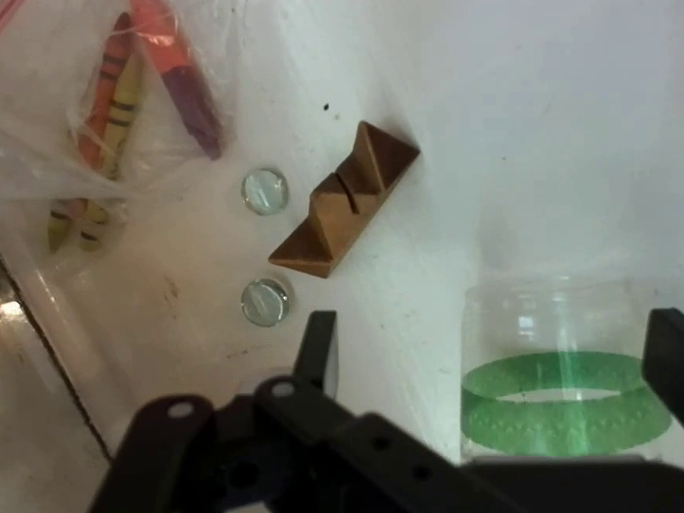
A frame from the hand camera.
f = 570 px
How far off is the point at (x=50, y=261) from whoever took this picture?
27 cm
Work out how far the point at (x=289, y=453) is from the camera's viewpoint.
11 cm
How far apart are the point at (x=397, y=376) and the point at (x=50, y=261) in real space, point to point?
16 cm
For this image, determine the depth of the point at (x=621, y=497).
8 cm
